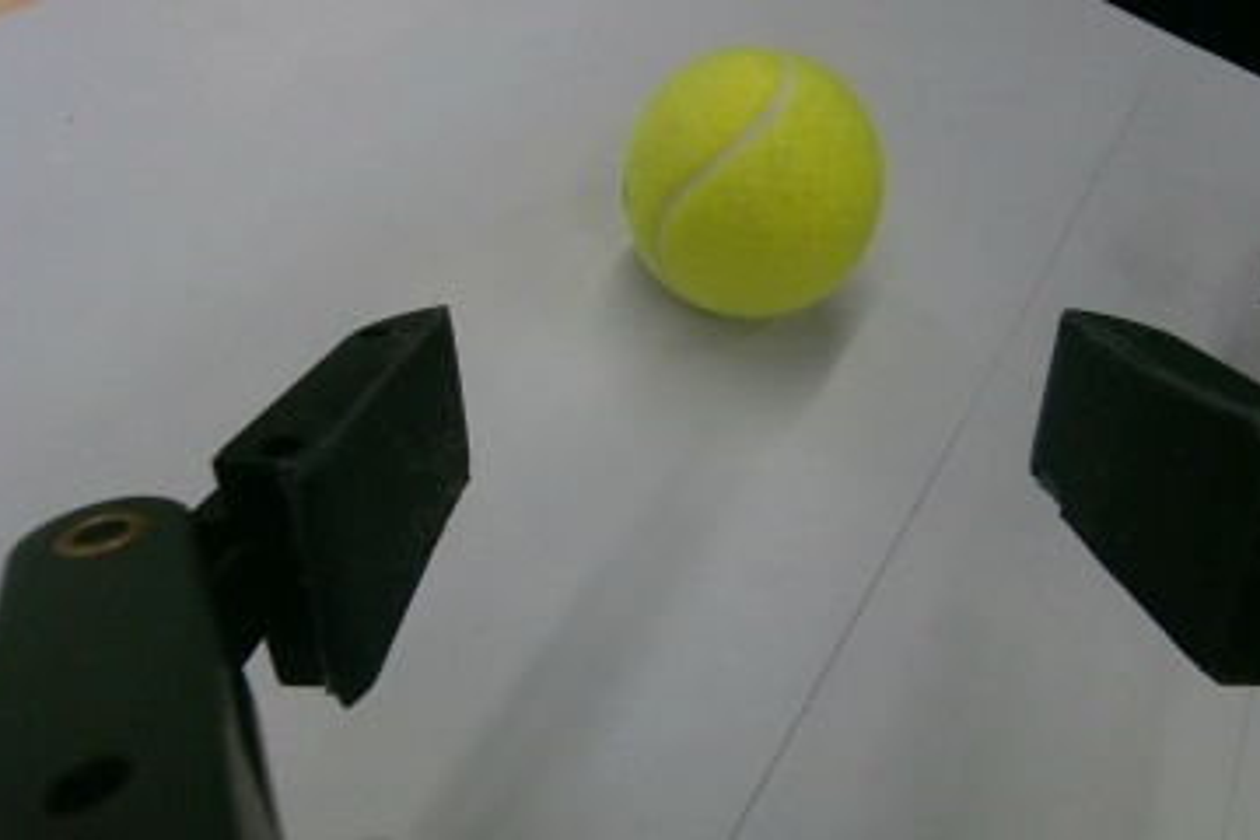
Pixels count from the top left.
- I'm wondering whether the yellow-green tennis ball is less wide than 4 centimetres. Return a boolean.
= False
